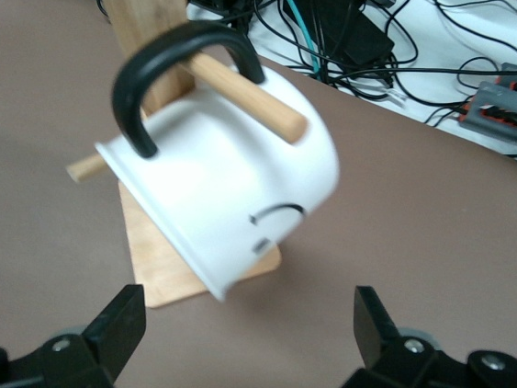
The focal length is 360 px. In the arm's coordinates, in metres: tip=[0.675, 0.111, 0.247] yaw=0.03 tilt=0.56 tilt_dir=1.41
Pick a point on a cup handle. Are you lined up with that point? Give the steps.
Cup handle: at (190, 38)
Going straight down, the gripper lands at: (237, 329)
Error right in the image ≈ -0.027 m
Error up in the image ≈ 0.082 m
Image right, in the arm's axes = (cos(yaw), sin(yaw)) = (cos(0.03), sin(0.03)) = (1.000, 0.030)
Image up, in the arm's axes = (-sin(yaw), cos(yaw)) = (-0.030, 1.000)
Move = error right × image right + error up × image up = -0.027 × (1.000, 0.030) + 0.082 × (-0.030, 1.000) = (-0.029, 0.081) m
Target = tip + move = (0.675, 0.111) + (-0.029, 0.081) = (0.646, 0.192) m
Distance to move = √((-0.029)² + 0.081²) = 0.086 m
Lined up (within 0.02 m)? 0.086 ≥ 0.02, so no
